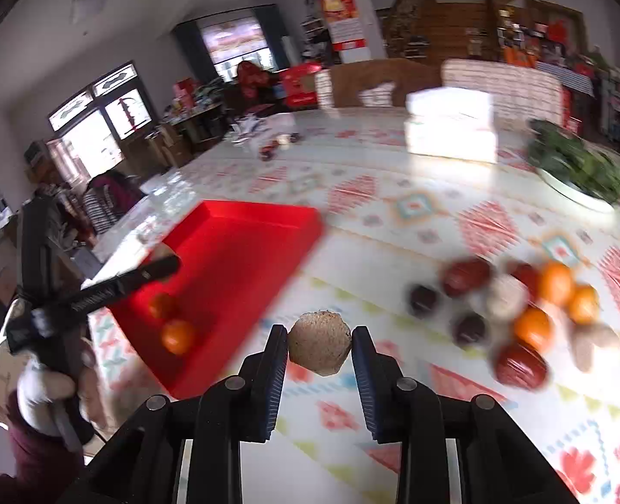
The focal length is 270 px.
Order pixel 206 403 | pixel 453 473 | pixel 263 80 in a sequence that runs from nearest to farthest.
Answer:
1. pixel 206 403
2. pixel 453 473
3. pixel 263 80

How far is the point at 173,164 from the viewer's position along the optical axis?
3961 mm

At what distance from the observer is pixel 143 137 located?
4062 mm

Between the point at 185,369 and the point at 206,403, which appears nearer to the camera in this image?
the point at 206,403

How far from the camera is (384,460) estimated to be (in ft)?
0.419

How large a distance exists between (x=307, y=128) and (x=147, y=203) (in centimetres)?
51.0

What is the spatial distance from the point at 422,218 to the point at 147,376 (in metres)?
0.358

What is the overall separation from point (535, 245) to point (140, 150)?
5587 mm

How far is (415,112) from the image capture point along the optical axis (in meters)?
0.362

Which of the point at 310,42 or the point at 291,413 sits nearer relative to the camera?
the point at 291,413

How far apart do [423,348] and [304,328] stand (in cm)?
11.4

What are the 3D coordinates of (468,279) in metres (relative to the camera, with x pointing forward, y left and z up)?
(0.178, -0.122, -0.020)

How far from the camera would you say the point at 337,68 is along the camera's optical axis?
85.2cm

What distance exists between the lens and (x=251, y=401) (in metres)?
0.071

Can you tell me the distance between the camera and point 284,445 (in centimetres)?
15.3

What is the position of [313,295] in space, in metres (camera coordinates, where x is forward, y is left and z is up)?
(0.250, -0.003, -0.041)

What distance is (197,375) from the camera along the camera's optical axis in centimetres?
18.8
